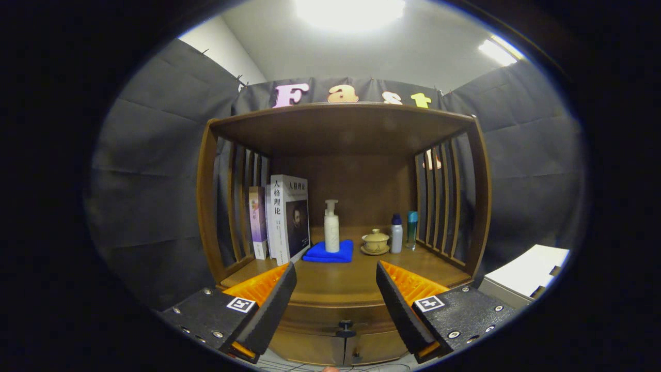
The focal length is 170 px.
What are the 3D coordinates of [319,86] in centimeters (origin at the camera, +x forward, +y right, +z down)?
(112.2, -12.5, -100.5)

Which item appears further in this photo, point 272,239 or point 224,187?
point 224,187

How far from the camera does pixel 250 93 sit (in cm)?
107.6

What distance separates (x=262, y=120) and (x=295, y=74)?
2.697 meters

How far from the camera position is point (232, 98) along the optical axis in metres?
0.983

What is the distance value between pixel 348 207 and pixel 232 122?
0.469m

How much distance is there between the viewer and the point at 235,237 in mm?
343

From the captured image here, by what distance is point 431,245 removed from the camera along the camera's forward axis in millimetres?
434

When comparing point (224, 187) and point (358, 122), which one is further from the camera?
point (224, 187)

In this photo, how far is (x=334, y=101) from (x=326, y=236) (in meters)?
1.132

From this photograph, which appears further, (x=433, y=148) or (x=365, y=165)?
(x=365, y=165)

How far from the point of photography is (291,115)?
10.60 inches

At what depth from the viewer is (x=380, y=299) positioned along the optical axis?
23.9 centimetres

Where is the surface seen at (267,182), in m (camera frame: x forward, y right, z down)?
(0.552, -0.231, -0.040)

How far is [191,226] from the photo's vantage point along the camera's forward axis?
628 millimetres

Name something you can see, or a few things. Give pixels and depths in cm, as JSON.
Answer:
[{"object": "drawer", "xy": [330, 315], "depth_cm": 22.2}]

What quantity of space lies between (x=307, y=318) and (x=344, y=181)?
19.21 inches

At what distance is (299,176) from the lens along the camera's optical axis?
0.596 meters
